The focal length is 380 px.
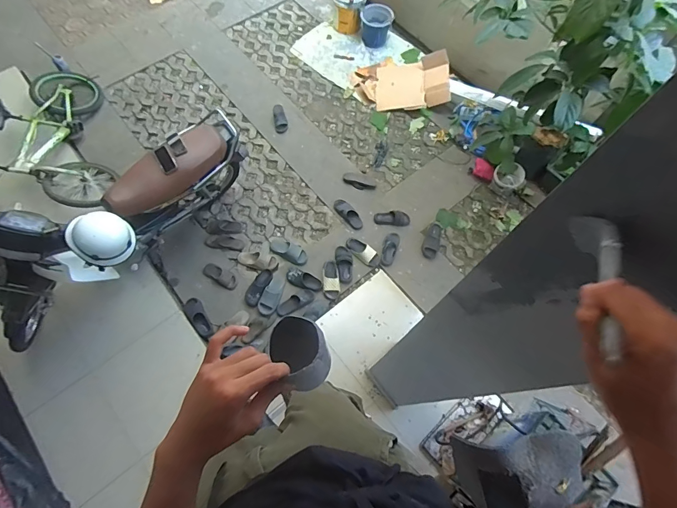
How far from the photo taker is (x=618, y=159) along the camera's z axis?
362 millimetres

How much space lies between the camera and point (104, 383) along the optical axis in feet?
6.677

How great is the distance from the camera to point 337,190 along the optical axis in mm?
2706

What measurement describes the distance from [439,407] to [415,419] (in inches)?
5.90

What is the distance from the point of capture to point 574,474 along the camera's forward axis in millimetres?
1507

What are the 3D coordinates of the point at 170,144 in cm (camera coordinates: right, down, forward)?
(-85.7, -55.7, 192.4)

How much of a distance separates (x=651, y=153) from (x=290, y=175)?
2541mm

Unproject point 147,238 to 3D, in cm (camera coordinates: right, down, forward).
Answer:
(-110.9, -9.0, 219.3)

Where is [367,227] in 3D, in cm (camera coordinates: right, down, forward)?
(20.0, -18.1, 257.9)

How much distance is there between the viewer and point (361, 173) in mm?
2774

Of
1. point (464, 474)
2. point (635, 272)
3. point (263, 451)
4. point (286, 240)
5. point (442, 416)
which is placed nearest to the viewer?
point (635, 272)

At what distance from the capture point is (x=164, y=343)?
7.146ft

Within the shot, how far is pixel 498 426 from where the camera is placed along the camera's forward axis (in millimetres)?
2036

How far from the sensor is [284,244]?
8.303ft

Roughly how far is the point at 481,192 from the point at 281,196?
1422 mm

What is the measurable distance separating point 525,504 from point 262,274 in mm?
1752

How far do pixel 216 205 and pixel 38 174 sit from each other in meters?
1.036

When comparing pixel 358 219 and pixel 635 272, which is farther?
pixel 358 219

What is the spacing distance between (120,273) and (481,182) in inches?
96.19

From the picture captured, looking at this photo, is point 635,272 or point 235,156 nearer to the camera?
point 635,272

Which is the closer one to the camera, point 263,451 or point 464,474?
point 263,451

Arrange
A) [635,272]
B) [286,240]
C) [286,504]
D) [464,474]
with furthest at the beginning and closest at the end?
1. [286,240]
2. [464,474]
3. [286,504]
4. [635,272]

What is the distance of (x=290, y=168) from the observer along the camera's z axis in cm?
276.7
